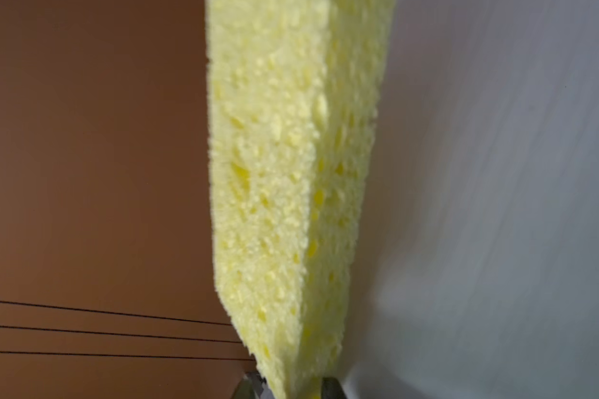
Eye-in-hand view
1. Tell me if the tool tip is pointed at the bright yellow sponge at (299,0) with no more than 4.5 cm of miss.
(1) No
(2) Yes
(1) No
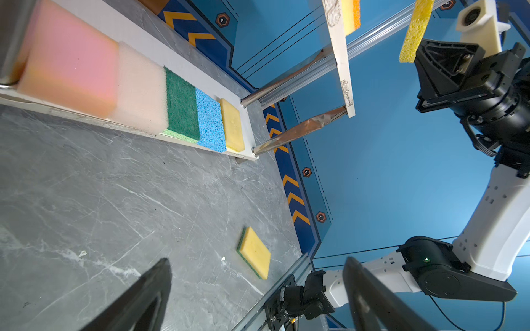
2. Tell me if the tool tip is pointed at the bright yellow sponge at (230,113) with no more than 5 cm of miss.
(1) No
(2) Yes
(1) No
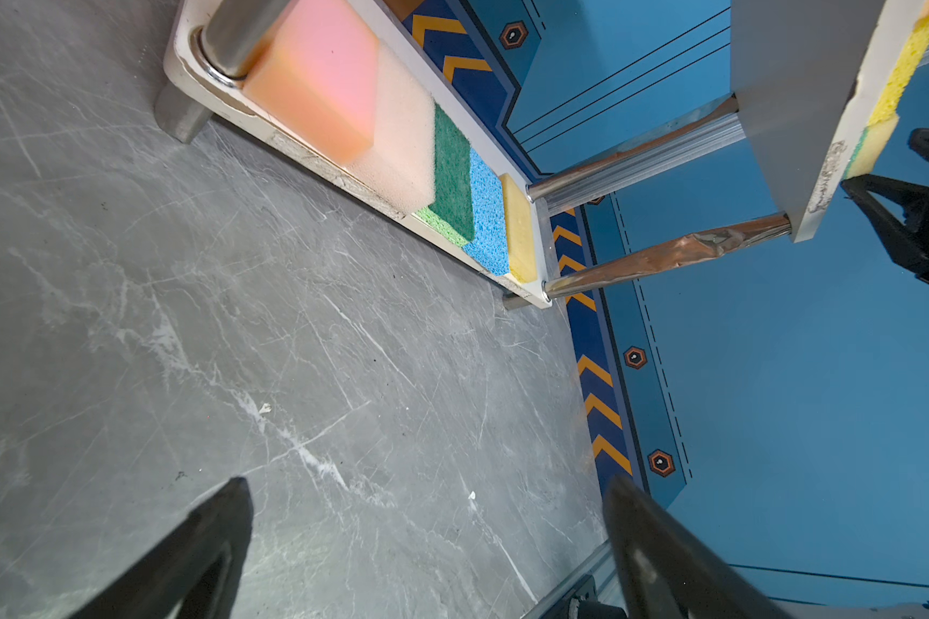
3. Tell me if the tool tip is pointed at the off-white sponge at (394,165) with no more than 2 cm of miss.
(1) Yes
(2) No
(2) No
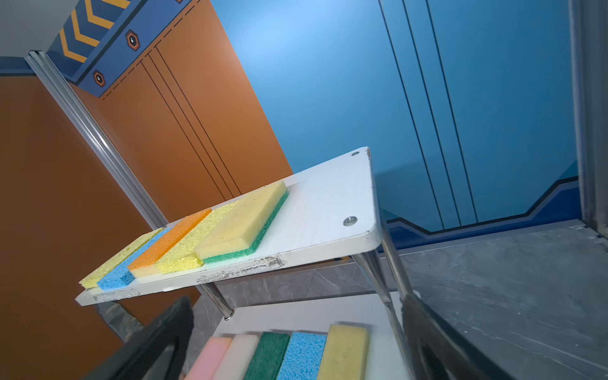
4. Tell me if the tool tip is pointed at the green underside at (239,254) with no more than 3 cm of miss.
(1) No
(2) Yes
(1) No
